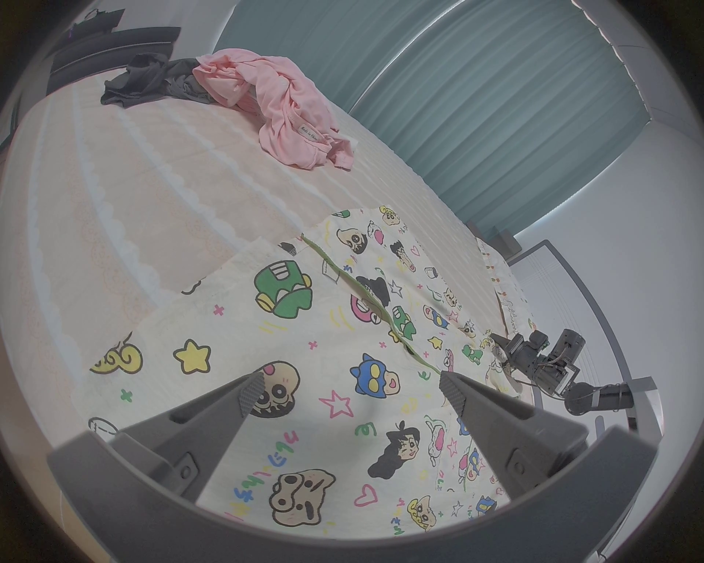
### Who is nearer to the camera, point <336, 173> or point <464, 306>?
Options: point <336, 173> | point <464, 306>
point <336, 173>

### Depth to point <476, 208>, please.
Options: 85.2 centimeters | 55.2 centimeters | 131.6 centimeters | 203.3 centimeters
131.6 centimeters

### Is point <284, 247> farther from the camera than point <389, 421>?
Options: No | Yes
Yes

